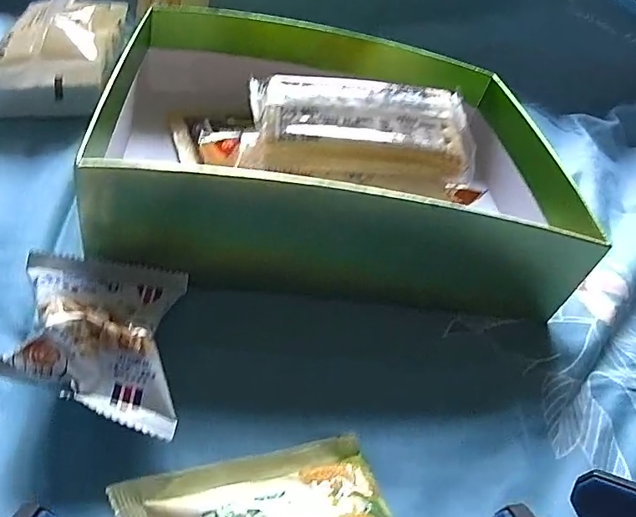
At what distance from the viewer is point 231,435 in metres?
0.194

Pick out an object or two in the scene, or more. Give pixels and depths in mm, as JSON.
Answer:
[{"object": "small snack bag", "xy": [99, 339], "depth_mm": 171}, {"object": "wrapped cracker pack", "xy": [362, 122], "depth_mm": 252}, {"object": "green box", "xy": [328, 235], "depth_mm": 231}, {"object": "tissue pack", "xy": [52, 61], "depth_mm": 287}]

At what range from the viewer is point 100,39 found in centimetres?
31.7

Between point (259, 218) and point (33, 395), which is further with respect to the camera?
point (259, 218)

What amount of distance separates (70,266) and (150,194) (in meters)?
0.053

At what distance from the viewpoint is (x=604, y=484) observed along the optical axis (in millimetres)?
142

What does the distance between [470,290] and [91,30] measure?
30.7 centimetres

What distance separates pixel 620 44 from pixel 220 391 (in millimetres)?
723

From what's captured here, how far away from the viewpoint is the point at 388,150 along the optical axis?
9.70 inches

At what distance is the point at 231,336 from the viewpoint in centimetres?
22.9

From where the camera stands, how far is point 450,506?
194mm

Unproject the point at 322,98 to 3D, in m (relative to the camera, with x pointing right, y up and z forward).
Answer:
(0.003, 0.084, 0.258)

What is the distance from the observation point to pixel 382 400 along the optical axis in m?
0.225

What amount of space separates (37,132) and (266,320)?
0.693ft

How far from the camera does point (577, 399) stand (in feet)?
0.849

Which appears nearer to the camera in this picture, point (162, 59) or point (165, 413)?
point (165, 413)

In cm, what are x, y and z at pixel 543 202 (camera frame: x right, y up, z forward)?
(14.8, 4.2, 31.6)

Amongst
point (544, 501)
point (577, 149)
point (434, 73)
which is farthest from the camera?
point (577, 149)
